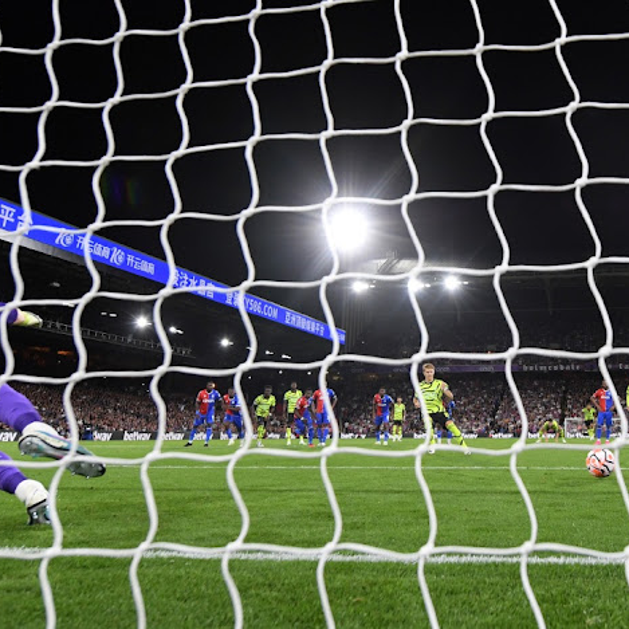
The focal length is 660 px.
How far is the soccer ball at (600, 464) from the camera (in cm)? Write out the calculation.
Edge pixels: (585, 462), (616, 462)
Real size ≈ 29.4 cm
Size in the image = 616 − 585 = 31 px
Distance = focal length × real size ÷ size in the image = 660 × 29.4 ÷ 31 = 625.9 cm
